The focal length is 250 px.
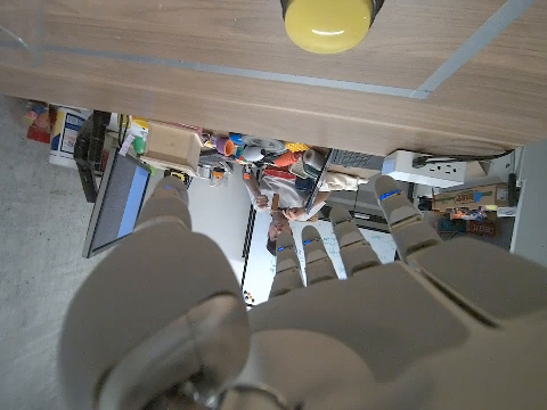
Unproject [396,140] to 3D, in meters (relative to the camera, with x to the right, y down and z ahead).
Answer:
(0.236, -0.114, 0.524)

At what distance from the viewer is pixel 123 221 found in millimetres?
1129

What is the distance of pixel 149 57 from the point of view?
371 mm

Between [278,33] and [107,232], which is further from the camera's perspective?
[107,232]

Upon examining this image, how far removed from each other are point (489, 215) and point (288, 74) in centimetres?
196.6

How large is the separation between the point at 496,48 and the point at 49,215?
1572mm

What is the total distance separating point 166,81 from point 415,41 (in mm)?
369

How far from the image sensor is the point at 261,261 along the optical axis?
2.06 meters

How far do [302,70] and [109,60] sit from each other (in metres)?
0.31

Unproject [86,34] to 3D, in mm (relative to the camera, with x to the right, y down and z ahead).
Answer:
(-263, -218, 342)

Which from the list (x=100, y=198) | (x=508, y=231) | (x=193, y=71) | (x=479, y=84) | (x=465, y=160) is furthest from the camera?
(x=508, y=231)

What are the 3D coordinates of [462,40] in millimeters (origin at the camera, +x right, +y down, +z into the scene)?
(178, -144, 266)

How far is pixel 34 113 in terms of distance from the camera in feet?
2.90

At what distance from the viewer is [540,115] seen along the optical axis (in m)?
0.37

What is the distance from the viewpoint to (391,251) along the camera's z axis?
205.7 centimetres

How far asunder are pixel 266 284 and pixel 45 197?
1.52 metres

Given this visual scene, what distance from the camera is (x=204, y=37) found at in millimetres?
312

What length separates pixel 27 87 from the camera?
57.3 cm

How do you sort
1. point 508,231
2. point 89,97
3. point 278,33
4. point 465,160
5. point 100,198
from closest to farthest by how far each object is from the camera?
1. point 278,33
2. point 465,160
3. point 89,97
4. point 100,198
5. point 508,231

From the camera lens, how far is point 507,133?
0.43 metres

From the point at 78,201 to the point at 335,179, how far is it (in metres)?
1.36

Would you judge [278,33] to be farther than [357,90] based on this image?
No

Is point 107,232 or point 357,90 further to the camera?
point 107,232
